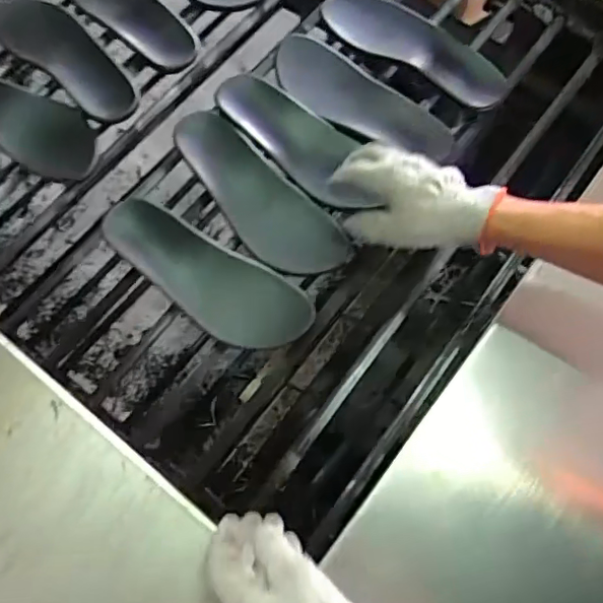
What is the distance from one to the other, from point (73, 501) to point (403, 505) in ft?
1.645

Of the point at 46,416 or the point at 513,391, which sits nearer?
the point at 46,416

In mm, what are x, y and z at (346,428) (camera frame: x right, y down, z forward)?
(63, 180, 838)

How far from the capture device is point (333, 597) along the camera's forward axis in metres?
0.422

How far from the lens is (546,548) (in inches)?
31.63

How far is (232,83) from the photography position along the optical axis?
706 mm

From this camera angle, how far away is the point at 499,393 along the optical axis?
2.093 ft

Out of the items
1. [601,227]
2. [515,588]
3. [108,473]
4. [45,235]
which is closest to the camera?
[601,227]

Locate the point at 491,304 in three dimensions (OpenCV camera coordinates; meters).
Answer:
(0.208, 0.003, 0.656)

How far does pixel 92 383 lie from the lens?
1318mm

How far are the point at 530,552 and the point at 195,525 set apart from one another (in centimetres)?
50.2

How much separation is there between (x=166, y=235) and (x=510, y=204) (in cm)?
34.1

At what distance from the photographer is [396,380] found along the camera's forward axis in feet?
2.818

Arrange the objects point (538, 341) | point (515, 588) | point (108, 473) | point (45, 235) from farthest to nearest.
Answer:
point (45, 235)
point (515, 588)
point (538, 341)
point (108, 473)

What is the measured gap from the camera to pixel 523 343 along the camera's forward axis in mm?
619

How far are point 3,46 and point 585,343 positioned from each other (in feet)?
2.510

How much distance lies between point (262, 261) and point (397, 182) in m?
0.183

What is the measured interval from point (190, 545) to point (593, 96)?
826 millimetres

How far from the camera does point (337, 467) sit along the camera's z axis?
32.11 inches

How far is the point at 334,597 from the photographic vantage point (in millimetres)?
423

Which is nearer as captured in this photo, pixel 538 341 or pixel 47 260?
pixel 538 341

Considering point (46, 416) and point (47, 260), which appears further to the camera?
point (47, 260)

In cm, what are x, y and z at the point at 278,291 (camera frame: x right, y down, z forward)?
(-2.5, -1.1, 63.5)
